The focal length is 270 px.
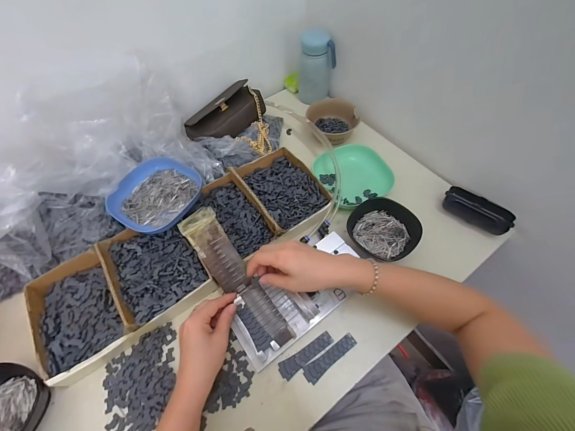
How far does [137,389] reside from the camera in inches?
14.39

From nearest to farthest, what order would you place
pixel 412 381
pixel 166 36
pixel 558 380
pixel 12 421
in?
pixel 558 380, pixel 12 421, pixel 166 36, pixel 412 381

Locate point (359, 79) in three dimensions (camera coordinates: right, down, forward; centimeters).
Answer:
(17.6, -33.5, 66.2)

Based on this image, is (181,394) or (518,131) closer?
(181,394)

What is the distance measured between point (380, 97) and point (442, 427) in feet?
2.881

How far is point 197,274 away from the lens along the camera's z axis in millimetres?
412

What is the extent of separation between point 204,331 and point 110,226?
0.873 feet

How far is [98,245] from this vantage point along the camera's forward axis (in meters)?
0.434

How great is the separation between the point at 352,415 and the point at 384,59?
712 millimetres

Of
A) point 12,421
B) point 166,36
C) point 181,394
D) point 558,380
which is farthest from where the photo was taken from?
point 166,36

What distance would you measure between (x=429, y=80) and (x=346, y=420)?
2.122 feet

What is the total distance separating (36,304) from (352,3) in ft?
2.690

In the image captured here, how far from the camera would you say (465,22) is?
432 millimetres

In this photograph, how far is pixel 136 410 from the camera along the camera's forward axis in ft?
1.163

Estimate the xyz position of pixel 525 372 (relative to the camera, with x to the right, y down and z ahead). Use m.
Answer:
(0.224, 0.148, 0.253)

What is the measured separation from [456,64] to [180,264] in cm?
57.3

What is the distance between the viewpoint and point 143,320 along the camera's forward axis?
1.240 ft

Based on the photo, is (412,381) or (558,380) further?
(412,381)

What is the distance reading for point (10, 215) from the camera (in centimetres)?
37.4

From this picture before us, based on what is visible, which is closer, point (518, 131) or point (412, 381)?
point (518, 131)

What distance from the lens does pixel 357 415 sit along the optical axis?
470mm

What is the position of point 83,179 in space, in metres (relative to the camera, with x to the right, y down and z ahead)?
(-0.348, -0.062, 0.459)

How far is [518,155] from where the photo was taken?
383mm
